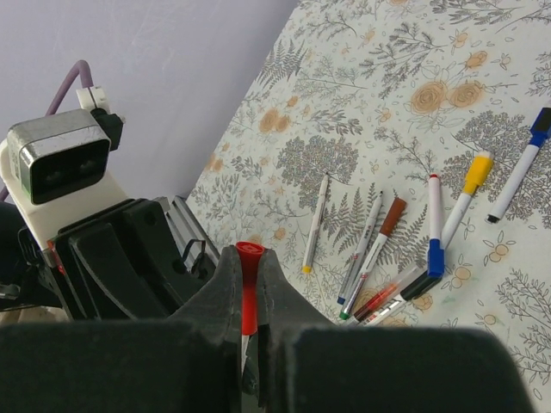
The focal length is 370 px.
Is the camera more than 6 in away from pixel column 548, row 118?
yep
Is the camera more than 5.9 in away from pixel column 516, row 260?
yep
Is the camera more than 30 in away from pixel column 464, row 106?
nope
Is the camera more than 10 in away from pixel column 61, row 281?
nope
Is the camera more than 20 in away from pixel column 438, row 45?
nope
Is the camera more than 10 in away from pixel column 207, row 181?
yep
